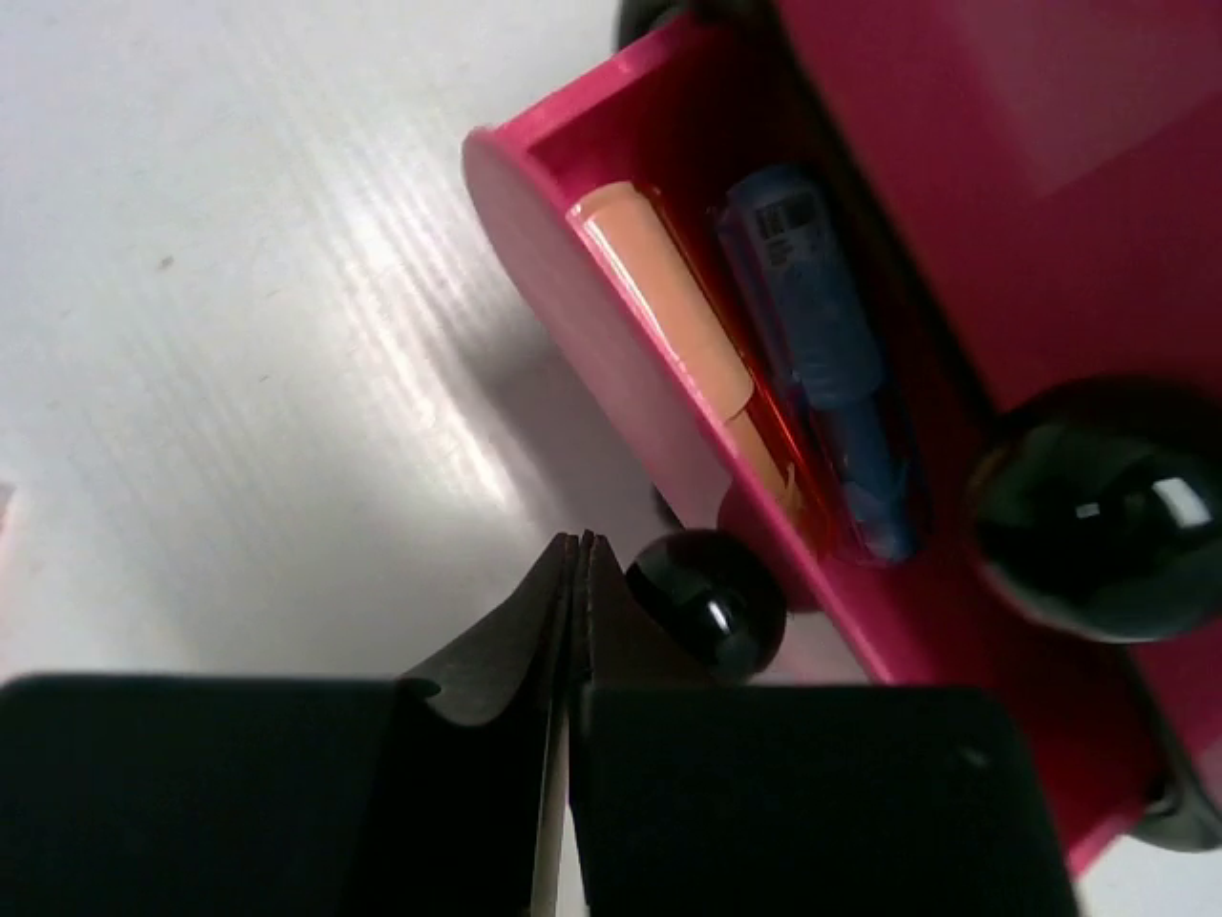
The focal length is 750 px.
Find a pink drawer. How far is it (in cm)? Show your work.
Location: (690, 109)
Opposite edges: (584, 76), (1096, 852)
Span in the image = sqrt((1096 - 584)^2 + (852 - 76)^2) = 930 px
True span: about 16.2 cm
Distance = focal length * true span / span in the image = 750 * 16.2 / 930 = 13.1 cm
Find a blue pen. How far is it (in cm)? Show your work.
Location: (774, 228)
Opposite edges: (755, 175), (897, 560)
Span in the image = sqrt((897 - 755)^2 + (560 - 175)^2) = 410 px
True span: about 7.7 cm
Distance = focal length * true span / span in the image = 750 * 7.7 / 410 = 14.1 cm
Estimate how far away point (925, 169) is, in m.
0.098
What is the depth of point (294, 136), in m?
0.205
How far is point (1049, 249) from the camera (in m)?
0.088
